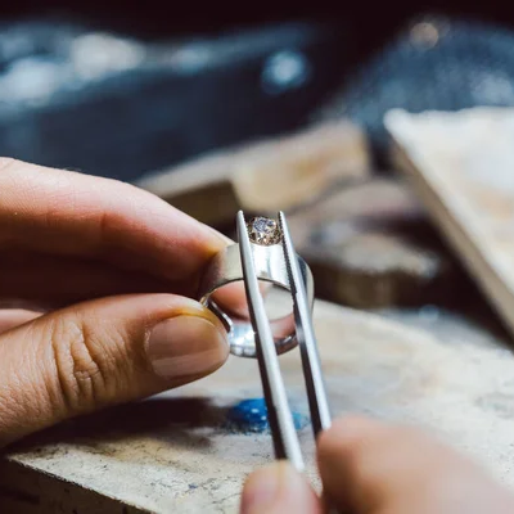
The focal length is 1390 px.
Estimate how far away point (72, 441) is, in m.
0.293
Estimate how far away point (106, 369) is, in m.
0.288
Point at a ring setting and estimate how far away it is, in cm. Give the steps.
Location: (265, 273)
Opposite edges: (249, 357), (258, 216)
Size in pixels = sqrt((258 - 249)^2 + (357 - 216)^2) = 141 px
Actual size: about 2.9 cm
Distance = focal length * actual size / size in pixels = 1390 * 2.9 / 141 = 28.6 cm
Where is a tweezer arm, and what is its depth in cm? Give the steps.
Location: (270, 363)
Opposite edges: (239, 211), (298, 470)
Size in pixels = sqrt((298 - 239)^2 + (470 - 211)^2) = 266 px
Actual size: about 4.7 cm
Distance = focal length * actual size / size in pixels = 1390 * 4.7 / 266 = 24.6 cm
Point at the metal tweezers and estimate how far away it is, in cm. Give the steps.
Location: (270, 355)
Opposite edges: (242, 211), (303, 470)
Size in pixels = sqrt((303 - 242)^2 + (470 - 211)^2) = 266 px
Actual size: about 4.9 cm
Distance = focal length * actual size / size in pixels = 1390 * 4.9 / 266 = 25.6 cm
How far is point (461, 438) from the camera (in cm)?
29.0
